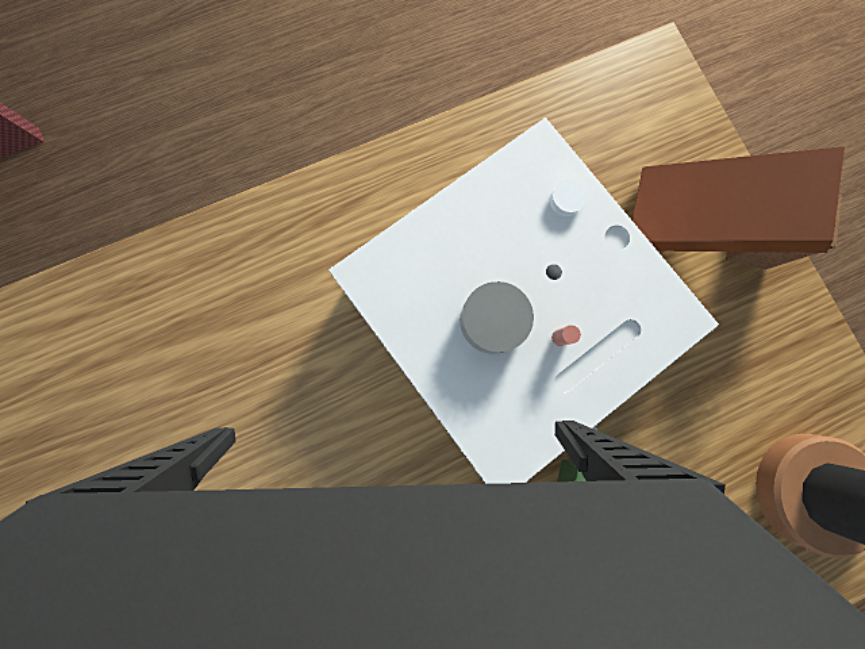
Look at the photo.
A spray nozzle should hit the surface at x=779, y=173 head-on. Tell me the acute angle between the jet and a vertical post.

37°

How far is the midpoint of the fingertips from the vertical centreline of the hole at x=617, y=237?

0.190 meters

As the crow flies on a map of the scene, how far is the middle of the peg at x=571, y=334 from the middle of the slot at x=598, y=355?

0.029 meters

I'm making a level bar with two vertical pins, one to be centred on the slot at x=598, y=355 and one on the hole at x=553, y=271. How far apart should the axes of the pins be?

0.065 meters

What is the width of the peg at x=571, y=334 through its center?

0.012 meters

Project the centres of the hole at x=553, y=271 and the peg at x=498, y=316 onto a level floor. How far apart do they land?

0.056 meters

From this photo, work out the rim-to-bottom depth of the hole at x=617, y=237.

0.004 meters

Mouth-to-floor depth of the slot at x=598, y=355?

0.003 meters

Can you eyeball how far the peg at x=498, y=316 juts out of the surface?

0.021 meters

